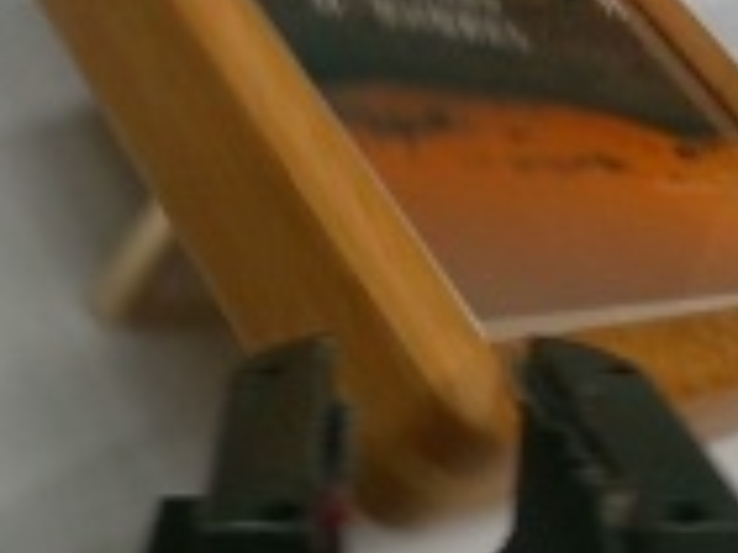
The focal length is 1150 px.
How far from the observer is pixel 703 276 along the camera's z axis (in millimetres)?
190

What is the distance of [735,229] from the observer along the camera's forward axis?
0.212 meters

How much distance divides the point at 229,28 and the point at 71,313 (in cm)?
6.5

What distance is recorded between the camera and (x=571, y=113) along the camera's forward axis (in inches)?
7.97

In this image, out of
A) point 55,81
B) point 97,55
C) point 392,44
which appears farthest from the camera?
point 55,81

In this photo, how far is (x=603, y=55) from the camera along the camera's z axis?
0.230 meters

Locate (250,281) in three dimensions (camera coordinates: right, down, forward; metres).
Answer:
(-0.013, 0.001, 0.128)

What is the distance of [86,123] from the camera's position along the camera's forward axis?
0.207m

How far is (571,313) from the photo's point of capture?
15.6cm

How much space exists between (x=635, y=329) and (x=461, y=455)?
0.061m

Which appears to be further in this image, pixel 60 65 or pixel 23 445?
pixel 60 65

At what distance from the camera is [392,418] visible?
0.112m

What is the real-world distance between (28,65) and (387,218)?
11.2cm

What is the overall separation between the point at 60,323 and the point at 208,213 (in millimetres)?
54

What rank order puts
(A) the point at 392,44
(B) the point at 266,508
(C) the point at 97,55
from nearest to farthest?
(B) the point at 266,508
(C) the point at 97,55
(A) the point at 392,44

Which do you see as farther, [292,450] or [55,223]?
[55,223]

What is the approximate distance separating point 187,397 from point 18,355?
0.026 meters

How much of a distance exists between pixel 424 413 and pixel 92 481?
7.1 cm

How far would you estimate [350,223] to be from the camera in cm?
11.9

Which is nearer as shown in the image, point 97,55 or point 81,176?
point 97,55

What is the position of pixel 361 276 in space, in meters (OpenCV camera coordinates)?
(-0.001, 0.000, 0.115)

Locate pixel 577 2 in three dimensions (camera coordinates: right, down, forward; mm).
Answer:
(42, -55, 240)

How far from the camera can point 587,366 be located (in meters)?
0.102
